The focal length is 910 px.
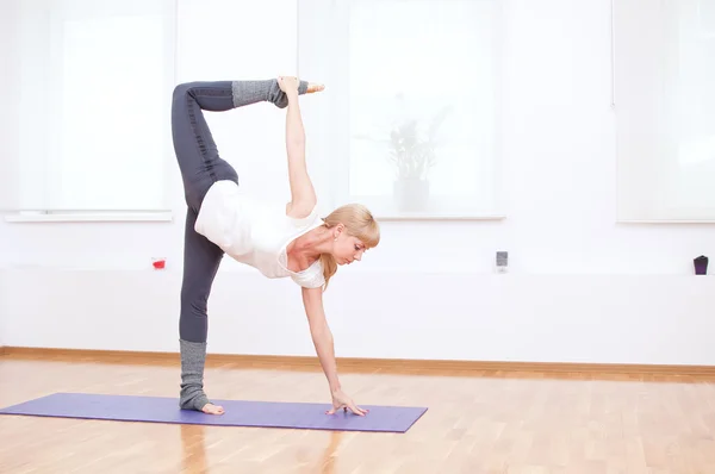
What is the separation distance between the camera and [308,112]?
219 inches

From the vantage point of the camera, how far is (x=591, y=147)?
17.3ft

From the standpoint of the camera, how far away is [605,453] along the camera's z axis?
292cm

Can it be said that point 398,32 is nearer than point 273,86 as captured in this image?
No

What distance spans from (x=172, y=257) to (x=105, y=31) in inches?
61.6

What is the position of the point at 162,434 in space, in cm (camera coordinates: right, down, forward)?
(-69, 70, 323)

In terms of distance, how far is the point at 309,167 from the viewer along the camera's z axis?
5625 mm

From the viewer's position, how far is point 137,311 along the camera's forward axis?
5699 millimetres

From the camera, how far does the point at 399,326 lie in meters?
5.30

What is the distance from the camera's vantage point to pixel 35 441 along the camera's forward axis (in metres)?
3.09

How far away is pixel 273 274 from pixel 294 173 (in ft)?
1.41

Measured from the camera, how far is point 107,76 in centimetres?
598

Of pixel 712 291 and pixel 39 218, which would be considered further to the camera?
pixel 39 218

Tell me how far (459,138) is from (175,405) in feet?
8.14

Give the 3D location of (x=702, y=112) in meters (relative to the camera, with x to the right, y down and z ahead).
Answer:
(1.93, -0.70, 5.08)

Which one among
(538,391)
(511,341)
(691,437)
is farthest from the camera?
(511,341)

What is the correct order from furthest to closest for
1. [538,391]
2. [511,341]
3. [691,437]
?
[511,341] > [538,391] > [691,437]

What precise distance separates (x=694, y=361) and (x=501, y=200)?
1.39m

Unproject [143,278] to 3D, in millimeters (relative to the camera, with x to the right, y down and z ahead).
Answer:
(-1340, 257, 5691)

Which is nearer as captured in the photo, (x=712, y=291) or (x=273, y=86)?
(x=273, y=86)

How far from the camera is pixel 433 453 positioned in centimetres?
291

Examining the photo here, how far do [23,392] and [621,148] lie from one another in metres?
3.44

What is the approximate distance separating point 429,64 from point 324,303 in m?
1.56
